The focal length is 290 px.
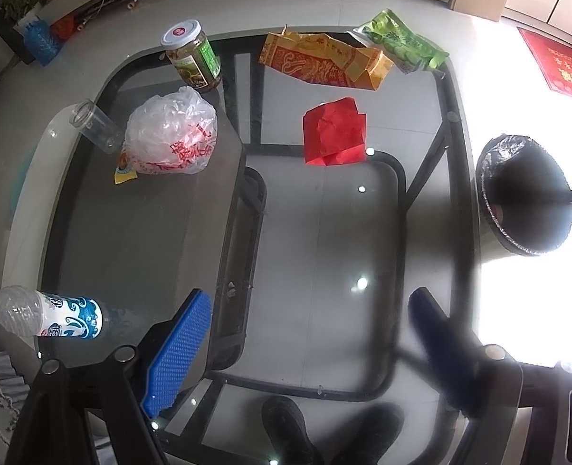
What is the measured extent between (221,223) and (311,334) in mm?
380

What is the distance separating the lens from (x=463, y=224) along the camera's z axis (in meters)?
0.305

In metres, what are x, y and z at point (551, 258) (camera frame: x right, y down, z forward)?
(0.832, 0.096, 0.634)

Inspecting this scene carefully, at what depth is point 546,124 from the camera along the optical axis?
73.7 cm

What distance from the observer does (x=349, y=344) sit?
0.699 metres

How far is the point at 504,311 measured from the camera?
2.082ft

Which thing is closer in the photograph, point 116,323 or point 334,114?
point 334,114

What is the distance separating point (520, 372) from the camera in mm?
57

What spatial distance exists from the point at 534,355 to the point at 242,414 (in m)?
0.875

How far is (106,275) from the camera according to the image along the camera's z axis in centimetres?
41.1

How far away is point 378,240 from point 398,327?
23.8 cm

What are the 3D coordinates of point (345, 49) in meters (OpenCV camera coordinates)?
(0.072, -0.231, 0.310)

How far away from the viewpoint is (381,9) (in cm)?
100.7

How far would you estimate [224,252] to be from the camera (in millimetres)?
576

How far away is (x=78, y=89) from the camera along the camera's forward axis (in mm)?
1299

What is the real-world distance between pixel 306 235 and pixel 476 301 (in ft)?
1.783

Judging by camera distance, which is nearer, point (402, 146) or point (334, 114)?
point (334, 114)

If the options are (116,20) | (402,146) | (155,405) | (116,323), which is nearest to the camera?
(155,405)

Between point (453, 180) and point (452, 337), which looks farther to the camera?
point (453, 180)

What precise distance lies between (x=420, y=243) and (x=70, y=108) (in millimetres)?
1026

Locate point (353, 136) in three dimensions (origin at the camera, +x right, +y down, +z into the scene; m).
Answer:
(0.078, -0.113, 0.323)

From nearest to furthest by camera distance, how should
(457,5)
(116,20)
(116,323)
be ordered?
1. (116,323)
2. (457,5)
3. (116,20)

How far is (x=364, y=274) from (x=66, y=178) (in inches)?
28.89
